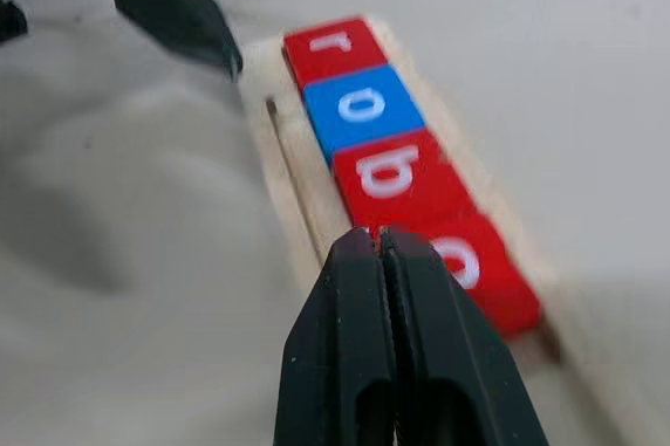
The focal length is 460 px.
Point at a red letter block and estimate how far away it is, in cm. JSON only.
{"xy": [396, 180], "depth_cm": 12.5}
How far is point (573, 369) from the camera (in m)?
0.098
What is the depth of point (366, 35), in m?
0.167
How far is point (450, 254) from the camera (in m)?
0.109
